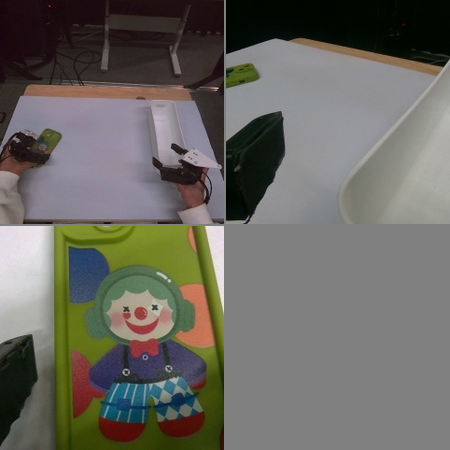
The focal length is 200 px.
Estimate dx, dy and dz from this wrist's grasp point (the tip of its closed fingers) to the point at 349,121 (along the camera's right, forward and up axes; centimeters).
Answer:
(0.2, 18.1, -0.8)

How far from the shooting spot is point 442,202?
0.183 m

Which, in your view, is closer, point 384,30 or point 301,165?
point 301,165

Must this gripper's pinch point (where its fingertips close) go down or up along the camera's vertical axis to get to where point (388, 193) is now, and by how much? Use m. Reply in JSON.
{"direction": "down", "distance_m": 0.066}

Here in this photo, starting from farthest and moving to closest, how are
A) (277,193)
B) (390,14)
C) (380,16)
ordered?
1. (390,14)
2. (380,16)
3. (277,193)

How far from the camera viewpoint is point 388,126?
277 millimetres

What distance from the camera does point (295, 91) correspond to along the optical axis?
1.225ft

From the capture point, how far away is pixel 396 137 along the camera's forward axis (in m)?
0.140

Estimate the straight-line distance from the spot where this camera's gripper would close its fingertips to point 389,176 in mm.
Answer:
71

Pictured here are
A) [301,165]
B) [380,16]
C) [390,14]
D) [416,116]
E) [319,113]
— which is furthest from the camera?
[390,14]

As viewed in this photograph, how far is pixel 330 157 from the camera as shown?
24.1 cm

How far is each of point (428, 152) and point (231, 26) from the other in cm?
124.3

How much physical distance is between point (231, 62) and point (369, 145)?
0.434 m

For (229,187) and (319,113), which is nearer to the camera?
(229,187)

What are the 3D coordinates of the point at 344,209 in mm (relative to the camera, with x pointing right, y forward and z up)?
(3, 90, -43)

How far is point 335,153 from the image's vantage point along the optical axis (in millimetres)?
245

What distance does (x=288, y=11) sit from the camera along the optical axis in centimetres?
140.4

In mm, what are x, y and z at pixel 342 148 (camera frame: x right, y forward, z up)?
(6, 251, -45)

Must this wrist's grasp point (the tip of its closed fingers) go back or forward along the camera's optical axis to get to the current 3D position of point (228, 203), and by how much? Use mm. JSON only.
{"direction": "back", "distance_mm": 44}

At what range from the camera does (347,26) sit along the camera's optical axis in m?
1.618

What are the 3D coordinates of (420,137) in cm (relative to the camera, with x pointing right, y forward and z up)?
(8.6, 20.7, -2.7)

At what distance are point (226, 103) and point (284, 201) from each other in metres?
0.233

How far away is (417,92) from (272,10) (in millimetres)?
1272

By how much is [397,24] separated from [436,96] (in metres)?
1.898

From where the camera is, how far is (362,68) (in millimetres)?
439

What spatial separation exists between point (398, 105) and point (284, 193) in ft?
0.685

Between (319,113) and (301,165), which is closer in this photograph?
(301,165)
